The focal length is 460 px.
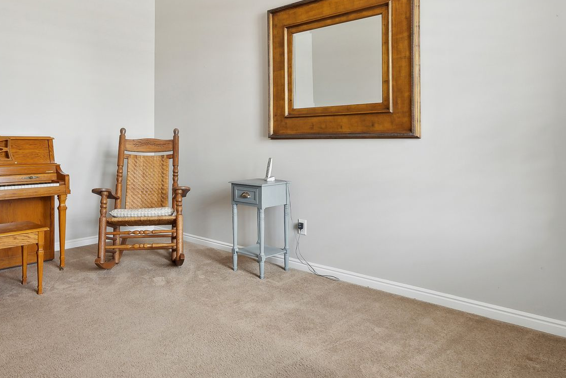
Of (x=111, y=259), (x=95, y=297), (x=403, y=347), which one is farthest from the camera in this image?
(x=111, y=259)

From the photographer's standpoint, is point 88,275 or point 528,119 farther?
point 88,275

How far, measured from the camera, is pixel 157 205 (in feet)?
13.8

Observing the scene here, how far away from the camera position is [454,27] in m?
2.85

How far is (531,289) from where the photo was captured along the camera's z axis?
273 cm

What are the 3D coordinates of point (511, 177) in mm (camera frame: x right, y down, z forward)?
(1258, -81, 2731)

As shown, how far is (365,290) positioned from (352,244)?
33 cm

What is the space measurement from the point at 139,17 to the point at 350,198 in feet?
9.56

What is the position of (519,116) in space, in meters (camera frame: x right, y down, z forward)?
(1.29, -0.41, 2.66)

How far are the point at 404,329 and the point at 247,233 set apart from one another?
172cm

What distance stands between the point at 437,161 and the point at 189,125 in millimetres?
2411

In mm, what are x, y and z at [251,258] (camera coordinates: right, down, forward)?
(-284, 581, 3981)

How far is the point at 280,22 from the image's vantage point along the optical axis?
3.66 meters

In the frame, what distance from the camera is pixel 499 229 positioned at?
2.81 m

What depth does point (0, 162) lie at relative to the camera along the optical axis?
3192 mm

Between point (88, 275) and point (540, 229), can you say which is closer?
point (540, 229)

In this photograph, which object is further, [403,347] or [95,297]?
[95,297]

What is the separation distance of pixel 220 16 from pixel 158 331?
9.38 feet

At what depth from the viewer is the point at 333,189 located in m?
3.52

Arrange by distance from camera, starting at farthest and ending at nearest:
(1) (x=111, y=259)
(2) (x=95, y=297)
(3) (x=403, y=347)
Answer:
(1) (x=111, y=259) > (2) (x=95, y=297) > (3) (x=403, y=347)

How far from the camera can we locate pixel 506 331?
2682 millimetres

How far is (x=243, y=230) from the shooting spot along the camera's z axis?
4.05 m

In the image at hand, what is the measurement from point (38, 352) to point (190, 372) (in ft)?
2.51
